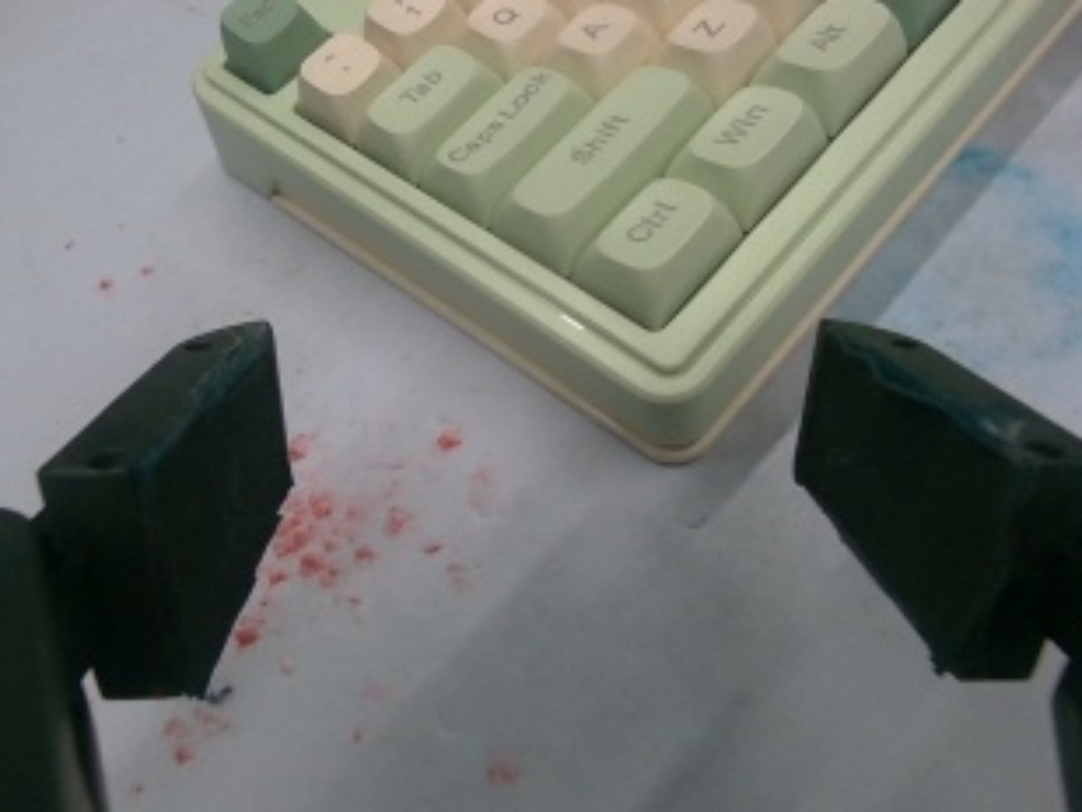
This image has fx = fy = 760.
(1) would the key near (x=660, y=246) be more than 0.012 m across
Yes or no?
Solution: yes
